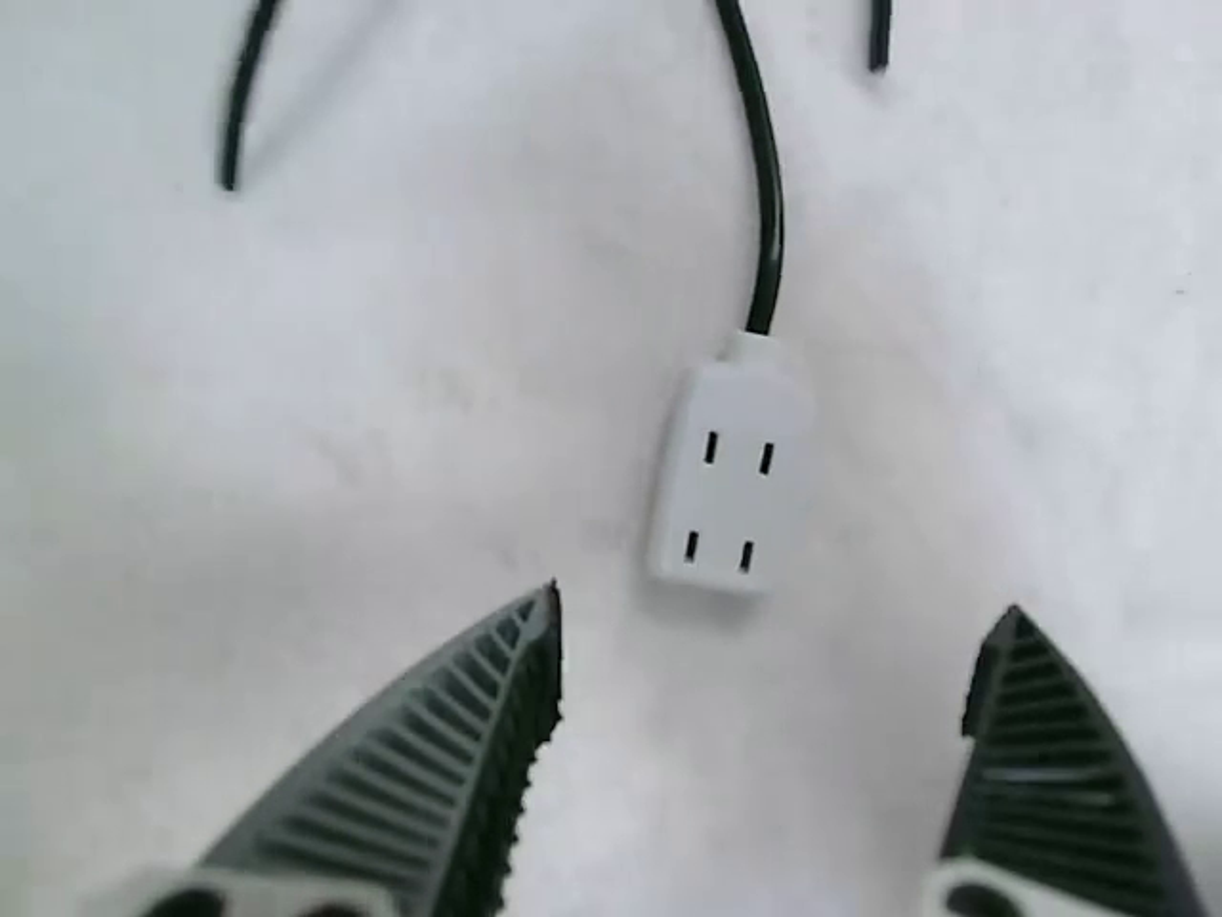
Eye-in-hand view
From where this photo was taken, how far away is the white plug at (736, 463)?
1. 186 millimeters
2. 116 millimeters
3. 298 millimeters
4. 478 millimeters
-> 1. 186 millimeters
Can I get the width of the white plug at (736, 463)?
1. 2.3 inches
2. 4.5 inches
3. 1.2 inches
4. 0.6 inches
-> 3. 1.2 inches
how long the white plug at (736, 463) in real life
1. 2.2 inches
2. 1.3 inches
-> 1. 2.2 inches
